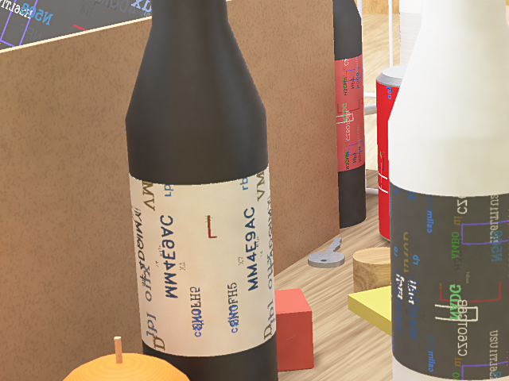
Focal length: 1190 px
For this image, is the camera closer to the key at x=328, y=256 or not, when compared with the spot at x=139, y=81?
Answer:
No.
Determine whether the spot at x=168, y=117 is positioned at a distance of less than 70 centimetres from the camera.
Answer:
Yes.
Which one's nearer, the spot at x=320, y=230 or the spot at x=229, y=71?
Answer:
The spot at x=229, y=71.
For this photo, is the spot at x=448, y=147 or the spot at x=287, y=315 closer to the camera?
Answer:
The spot at x=448, y=147.
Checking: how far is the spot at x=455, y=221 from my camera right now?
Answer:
45.1 centimetres.
